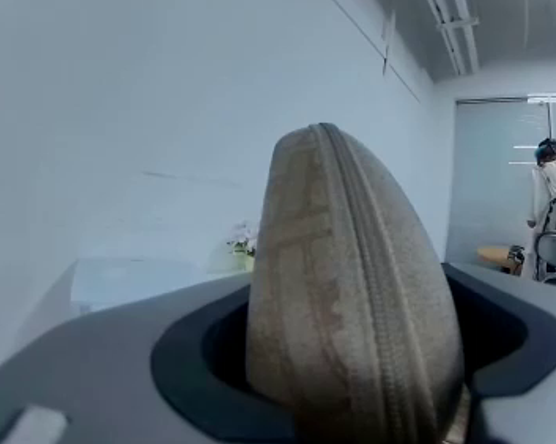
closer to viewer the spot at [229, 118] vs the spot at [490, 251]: the spot at [229, 118]
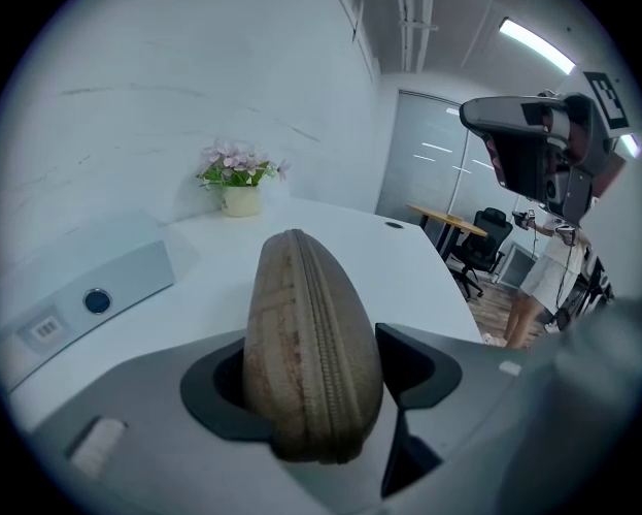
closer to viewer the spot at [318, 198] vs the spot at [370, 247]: the spot at [370, 247]
